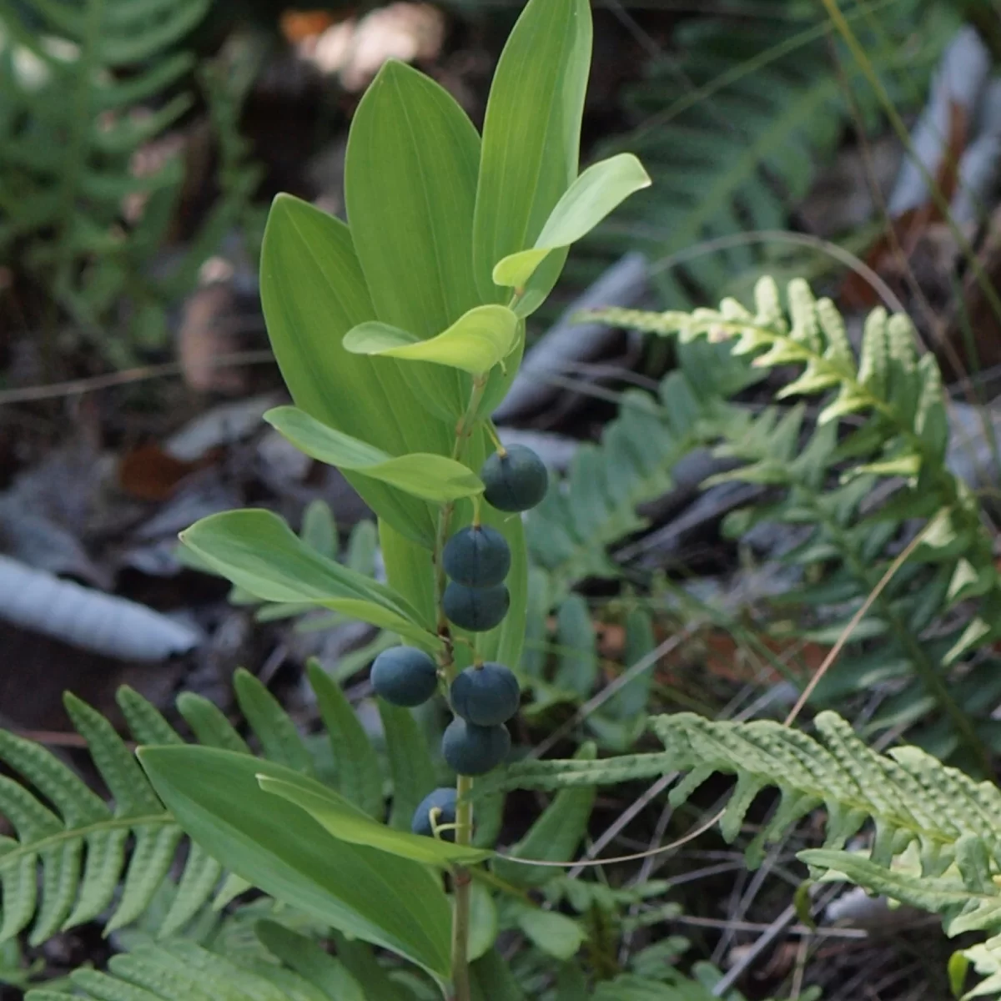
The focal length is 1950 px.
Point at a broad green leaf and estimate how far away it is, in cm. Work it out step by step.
Position in the image: (415, 216)
Edges: (400, 63), (440, 450)
Span in the image = sqrt((440 - 400)**2 + (450 - 63)**2) = 389 px
Physical span ~ 5.7 cm
Depth = focal length * physical span / span in the image = 1950 * 5.7 / 389 = 28.6 cm
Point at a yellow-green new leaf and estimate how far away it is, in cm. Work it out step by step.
Position in the image: (297, 571)
Edges: (191, 525), (440, 640)
Span in the image = sqrt((440 - 191)**2 + (640 - 525)**2) = 274 px
Physical span ~ 4.0 cm
Depth = focal length * physical span / span in the image = 1950 * 4.0 / 274 = 28.5 cm
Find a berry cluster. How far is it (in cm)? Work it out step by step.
Position in the image: (470, 614)
Edges: (431, 832), (512, 445)
Span in the image = sqrt((512 - 431)**2 + (832 - 445)**2) = 395 px
Physical span ~ 5.8 cm
Depth = focal length * physical span / span in the image = 1950 * 5.8 / 395 = 28.6 cm
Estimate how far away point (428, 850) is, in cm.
28.8
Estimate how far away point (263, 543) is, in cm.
28.5
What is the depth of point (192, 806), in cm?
29.9
